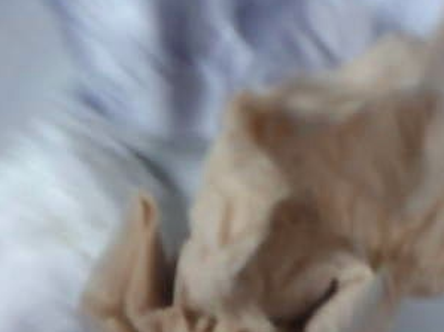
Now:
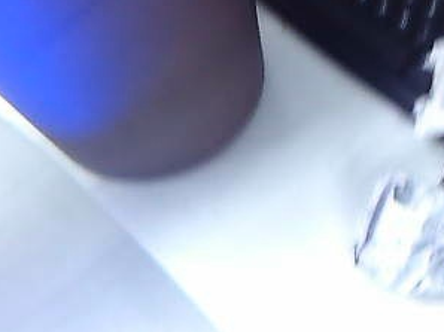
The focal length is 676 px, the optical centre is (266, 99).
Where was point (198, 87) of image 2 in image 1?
out of view
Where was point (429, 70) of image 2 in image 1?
out of view
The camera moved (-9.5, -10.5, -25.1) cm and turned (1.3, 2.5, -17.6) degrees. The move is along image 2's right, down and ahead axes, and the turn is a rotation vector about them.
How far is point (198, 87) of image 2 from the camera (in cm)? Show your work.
Same point in image 1: out of view, so can't triangulate
Depth by eye ≈ 41.4 cm
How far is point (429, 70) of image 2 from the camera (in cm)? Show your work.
Same point in image 1: out of view, so can't triangulate
Depth by eye ≈ 45.6 cm
